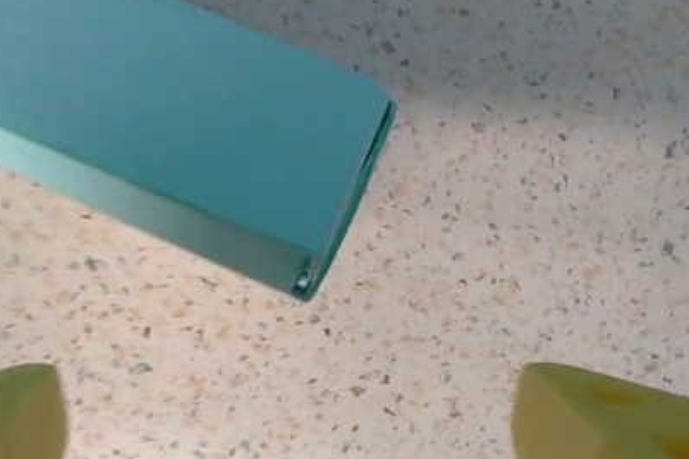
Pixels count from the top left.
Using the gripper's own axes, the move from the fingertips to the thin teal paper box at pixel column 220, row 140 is 0 inches left, 1 inch up and 2 inches forward.
